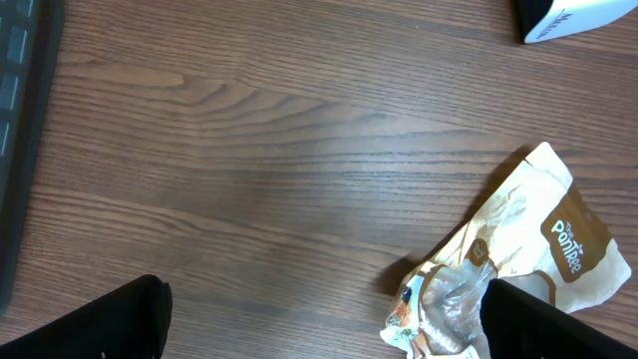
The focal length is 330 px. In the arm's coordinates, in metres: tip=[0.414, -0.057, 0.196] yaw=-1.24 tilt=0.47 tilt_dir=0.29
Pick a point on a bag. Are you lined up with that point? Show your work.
Bag: pixel (518, 248)
Where the gripper would land: (313, 220)
Gap right in the image ≈ 0.184 m
Gap up in the image ≈ -0.023 m
Image right, in the arm's axes = (cos(yaw), sin(yaw)) = (cos(-1.24), sin(-1.24)) = (0.325, -0.946)
Image up, in the arm's axes = (-sin(yaw), cos(yaw)) = (0.946, 0.325)
Move = gap right × image right + gap up × image up = 0.184 × (0.325, -0.946) + (-0.023) × (0.946, 0.325) = (0.038, -0.182) m
Target = tip + move = (0.414, -0.057) + (0.038, -0.182) = (0.452, -0.239) m
Distance to move = √(0.038² + (-0.182)²) = 0.186 m
Lined up (within 0.02 m)? 0.186 ≥ 0.02, so no
